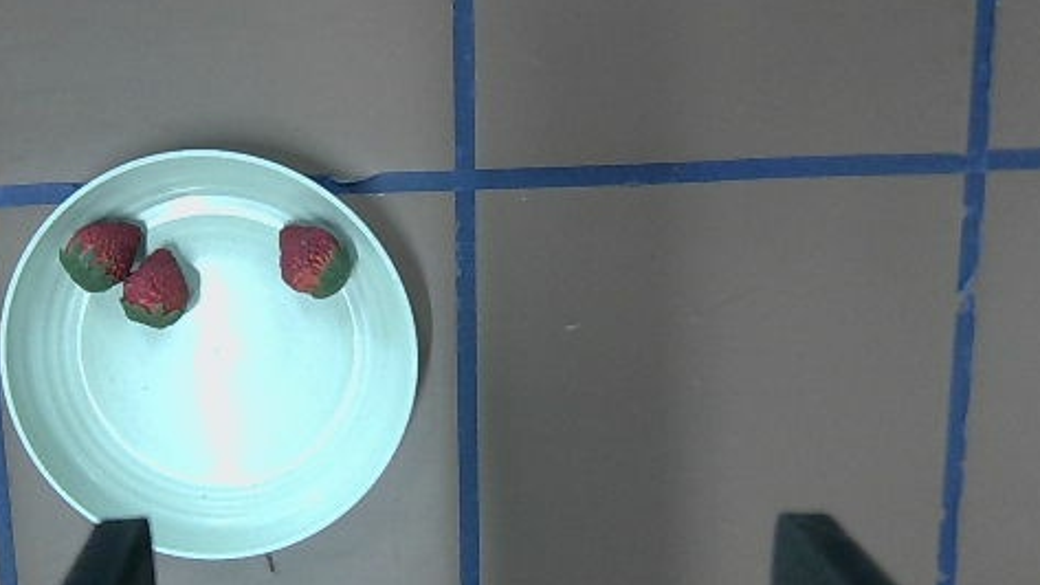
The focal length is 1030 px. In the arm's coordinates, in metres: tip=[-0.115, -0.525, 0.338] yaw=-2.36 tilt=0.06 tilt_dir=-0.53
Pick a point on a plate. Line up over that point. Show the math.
Plate: pixel (240, 423)
Where the gripper would land: (439, 262)
Gap right in the picture ≈ -0.100 m
Gap up in the picture ≈ -0.078 m
Picture right, in the arm's axes = (cos(yaw), sin(yaw)) = (cos(-2.36), sin(-2.36)) = (-0.710, -0.704)
Picture up, in the arm's axes = (-sin(yaw), cos(yaw)) = (0.704, -0.710)
Move = gap right × picture right + gap up × picture up = -0.100 × (-0.710, -0.704) + (-0.078) × (0.704, -0.710) = (0.016, 0.126) m
Target = tip + move = (-0.115, -0.525) + (0.016, 0.126) = (-0.099, -0.399) m
Distance to move = √(0.016² + 0.126²) = 0.127 m
Lined up before the move (within 0.02 m)? 0.127 ≥ 0.02, so no
